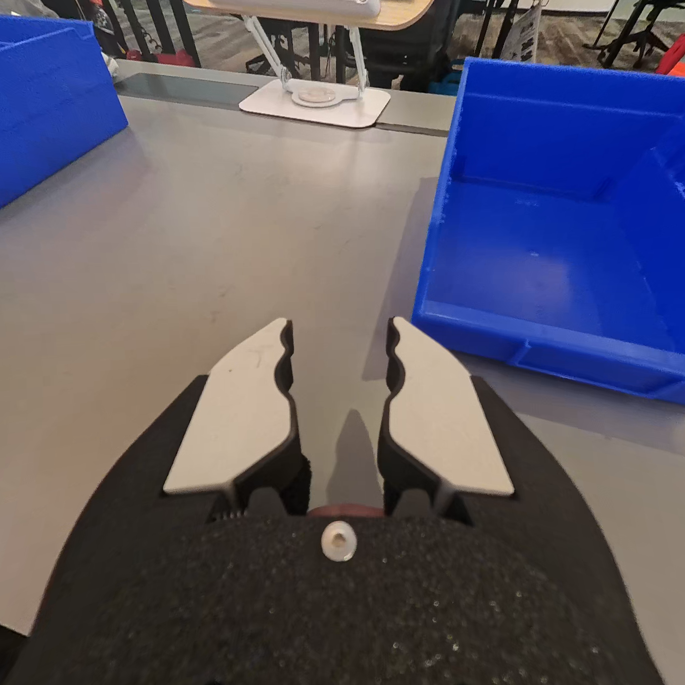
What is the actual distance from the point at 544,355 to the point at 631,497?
0.091 m

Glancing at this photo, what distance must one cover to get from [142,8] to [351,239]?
5423mm

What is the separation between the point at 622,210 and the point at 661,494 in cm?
28.9

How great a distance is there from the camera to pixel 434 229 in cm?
16.0

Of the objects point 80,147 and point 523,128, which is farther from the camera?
point 80,147

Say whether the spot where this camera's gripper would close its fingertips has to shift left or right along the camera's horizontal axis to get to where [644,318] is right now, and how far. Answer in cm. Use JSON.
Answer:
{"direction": "right", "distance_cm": 24.2}

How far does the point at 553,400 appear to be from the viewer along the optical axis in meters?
0.191

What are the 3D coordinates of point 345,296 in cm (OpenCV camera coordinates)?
(0.2, -3.9, 24.2)

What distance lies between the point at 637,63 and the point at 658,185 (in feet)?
15.241

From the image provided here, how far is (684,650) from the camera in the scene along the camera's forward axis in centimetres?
12.6

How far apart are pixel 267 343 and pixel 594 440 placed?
0.205 metres

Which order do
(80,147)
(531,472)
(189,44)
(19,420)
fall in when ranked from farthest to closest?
(189,44)
(80,147)
(19,420)
(531,472)

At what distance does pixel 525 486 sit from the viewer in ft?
0.202

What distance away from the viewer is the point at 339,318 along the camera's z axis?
0.228 m

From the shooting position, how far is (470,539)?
50 millimetres

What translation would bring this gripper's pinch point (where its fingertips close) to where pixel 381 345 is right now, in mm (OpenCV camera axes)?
(30, 12, 71)

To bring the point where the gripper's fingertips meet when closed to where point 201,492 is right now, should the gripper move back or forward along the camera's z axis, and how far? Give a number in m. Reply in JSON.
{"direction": "back", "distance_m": 0.083}

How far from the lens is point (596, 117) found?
0.281 metres

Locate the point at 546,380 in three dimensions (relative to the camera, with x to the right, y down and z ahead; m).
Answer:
(0.141, 0.026, 0.199)

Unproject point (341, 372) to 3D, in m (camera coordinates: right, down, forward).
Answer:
(0.000, 0.021, 0.201)

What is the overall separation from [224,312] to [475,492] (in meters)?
0.216

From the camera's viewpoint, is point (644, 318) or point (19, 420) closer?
point (19, 420)

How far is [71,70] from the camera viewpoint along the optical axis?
33.3 cm

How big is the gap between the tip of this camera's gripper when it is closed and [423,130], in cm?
44.1

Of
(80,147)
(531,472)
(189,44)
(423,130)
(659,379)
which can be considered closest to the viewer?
(531,472)

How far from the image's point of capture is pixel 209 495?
60mm
